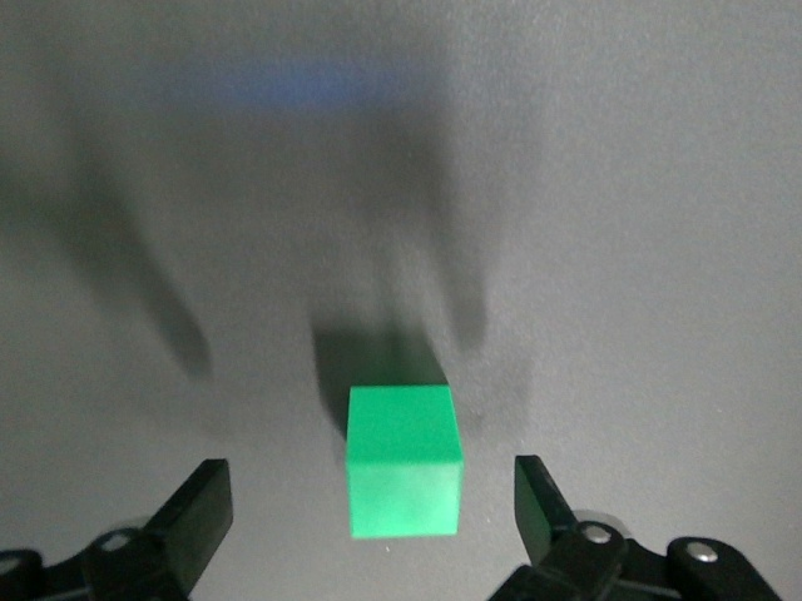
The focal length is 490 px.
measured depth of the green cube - 14.2 centimetres.
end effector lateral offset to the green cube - Right 1.1 centimetres.
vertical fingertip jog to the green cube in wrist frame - Up 1.8 centimetres.
